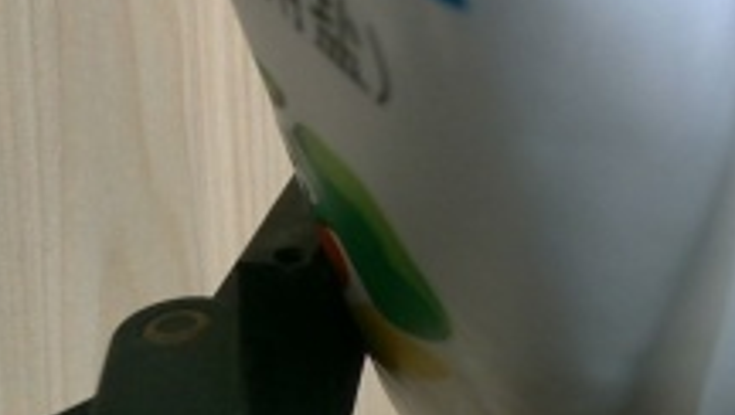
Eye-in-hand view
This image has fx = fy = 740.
Need the farther of the spot at (69,22) and the spot at (651,28) from the camera. -> spot at (69,22)
Is the spot at (603,100) in excess of 2.7 inches from the lens? -> No.
How far is the spot at (376,253) from where the picture was taken (inches)? Leave out the unit. -> 2.5
What is the depth value of the spot at (182,39) (inches)? Leave out the unit. -> 8.4
depth of the spot at (90,76)
In inches, please. Leave out the unit. -> 7.3
What's the spatial distance between the spot at (651,28) and the spot at (376,253) (inches)? Leave out the unit. -> 1.3
Quick one: depth of the spot at (158,287) (inches)? Leave out the unit. -> 8.4
